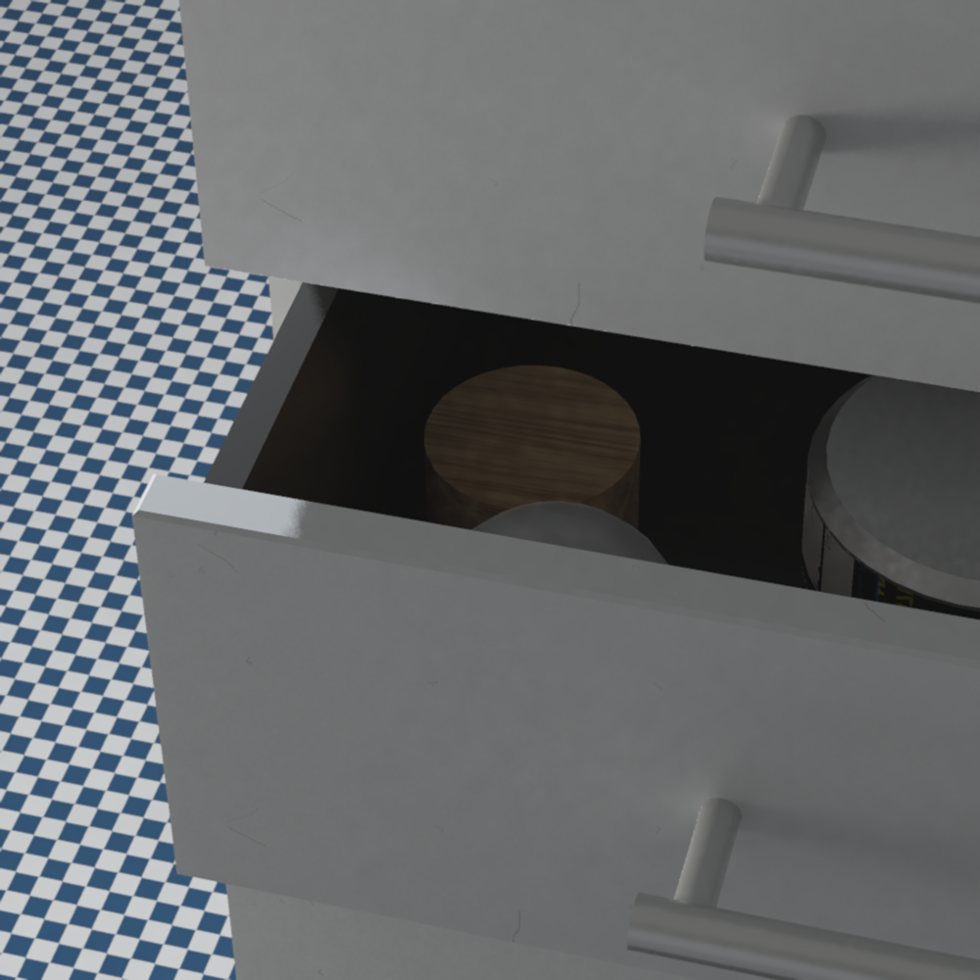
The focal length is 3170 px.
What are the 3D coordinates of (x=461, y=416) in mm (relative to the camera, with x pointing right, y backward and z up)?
(-7, -723, 17)

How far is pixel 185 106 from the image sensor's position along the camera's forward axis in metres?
3.054

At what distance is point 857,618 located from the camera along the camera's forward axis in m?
0.567

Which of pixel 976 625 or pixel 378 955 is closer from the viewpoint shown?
pixel 976 625

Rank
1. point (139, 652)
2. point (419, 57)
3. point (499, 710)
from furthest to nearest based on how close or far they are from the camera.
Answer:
point (139, 652)
point (499, 710)
point (419, 57)

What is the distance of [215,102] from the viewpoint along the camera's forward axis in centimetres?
58.0

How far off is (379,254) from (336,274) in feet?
0.036

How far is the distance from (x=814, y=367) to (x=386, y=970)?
185 millimetres

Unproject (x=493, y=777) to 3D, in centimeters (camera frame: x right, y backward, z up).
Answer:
(0.1, -61.3, -5.6)

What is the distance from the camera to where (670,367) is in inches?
30.50

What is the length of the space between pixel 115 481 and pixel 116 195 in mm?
395

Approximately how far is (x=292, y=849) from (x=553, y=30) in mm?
187

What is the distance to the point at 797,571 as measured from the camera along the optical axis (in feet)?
2.368

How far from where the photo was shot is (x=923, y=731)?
0.573 meters

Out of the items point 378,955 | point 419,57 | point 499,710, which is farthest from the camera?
point 378,955

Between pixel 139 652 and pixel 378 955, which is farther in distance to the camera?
pixel 139 652

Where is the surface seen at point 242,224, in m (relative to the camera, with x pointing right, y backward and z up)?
(-0.047, -0.598, 0.050)

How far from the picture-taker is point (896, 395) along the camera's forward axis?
2.339 feet

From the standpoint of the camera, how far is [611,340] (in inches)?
30.81

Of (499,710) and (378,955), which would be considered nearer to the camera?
(499,710)

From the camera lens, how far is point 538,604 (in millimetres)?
577

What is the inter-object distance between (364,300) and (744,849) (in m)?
0.158

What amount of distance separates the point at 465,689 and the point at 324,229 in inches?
3.56
